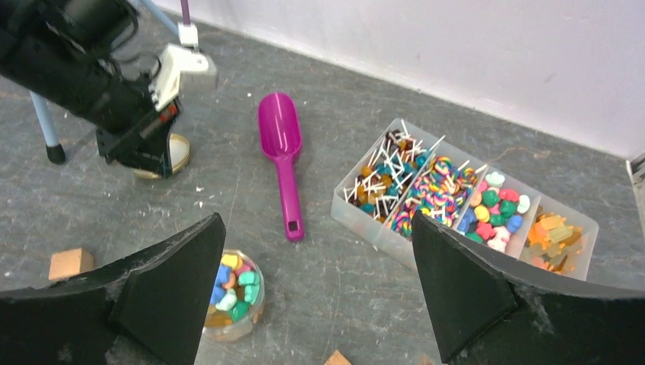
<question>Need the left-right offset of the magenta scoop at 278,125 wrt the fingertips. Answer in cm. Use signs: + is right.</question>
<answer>-5.9</answer>
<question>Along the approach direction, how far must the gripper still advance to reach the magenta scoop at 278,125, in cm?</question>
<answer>28.2</answer>
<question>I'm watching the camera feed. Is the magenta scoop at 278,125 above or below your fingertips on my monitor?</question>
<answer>above</answer>
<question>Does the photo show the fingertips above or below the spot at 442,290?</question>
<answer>above</answer>
